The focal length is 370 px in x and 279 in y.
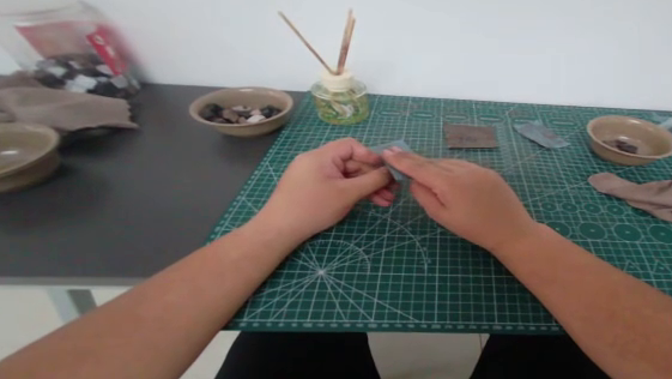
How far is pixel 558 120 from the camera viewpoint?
1.586 ft

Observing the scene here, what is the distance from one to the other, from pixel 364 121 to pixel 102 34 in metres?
0.356

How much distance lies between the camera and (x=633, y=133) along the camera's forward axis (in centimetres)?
38.9

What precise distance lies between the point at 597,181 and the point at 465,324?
0.266m

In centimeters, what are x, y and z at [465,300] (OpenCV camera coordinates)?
(10.6, 12.5, 30.1)

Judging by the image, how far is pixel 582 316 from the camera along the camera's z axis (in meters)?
0.236

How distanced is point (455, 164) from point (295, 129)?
0.899 ft

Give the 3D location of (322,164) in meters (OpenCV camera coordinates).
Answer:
(-0.009, -0.028, 0.330)

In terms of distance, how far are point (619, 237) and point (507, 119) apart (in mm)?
277

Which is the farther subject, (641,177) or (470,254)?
(641,177)

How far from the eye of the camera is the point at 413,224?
367mm

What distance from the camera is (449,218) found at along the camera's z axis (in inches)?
11.84

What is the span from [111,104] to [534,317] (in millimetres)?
588

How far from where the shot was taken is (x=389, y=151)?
351 mm

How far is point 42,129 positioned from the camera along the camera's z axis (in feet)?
1.602

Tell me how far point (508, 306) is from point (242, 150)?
41.5 cm

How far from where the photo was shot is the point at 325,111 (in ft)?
1.669

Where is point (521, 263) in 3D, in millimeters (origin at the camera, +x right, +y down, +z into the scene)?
(145, 80, 273)

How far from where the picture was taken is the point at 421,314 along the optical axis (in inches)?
11.87
